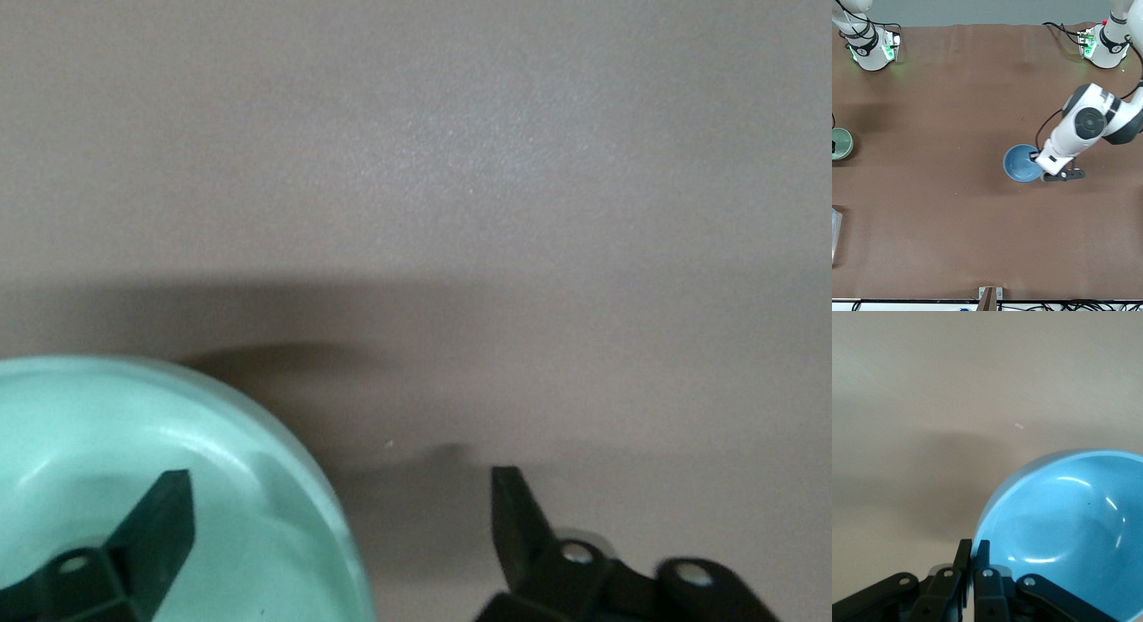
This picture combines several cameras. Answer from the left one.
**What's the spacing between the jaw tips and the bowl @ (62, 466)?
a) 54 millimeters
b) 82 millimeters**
b) 82 millimeters

